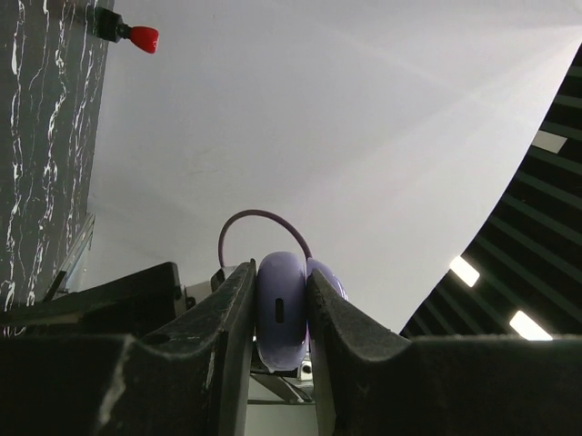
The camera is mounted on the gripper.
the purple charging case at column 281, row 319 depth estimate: 13.0 centimetres
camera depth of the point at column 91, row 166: 65.4 centimetres
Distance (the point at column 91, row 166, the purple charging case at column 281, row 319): 64.7 centimetres
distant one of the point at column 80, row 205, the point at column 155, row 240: the point at column 155, row 240
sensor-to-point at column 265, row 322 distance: 13.1 centimetres
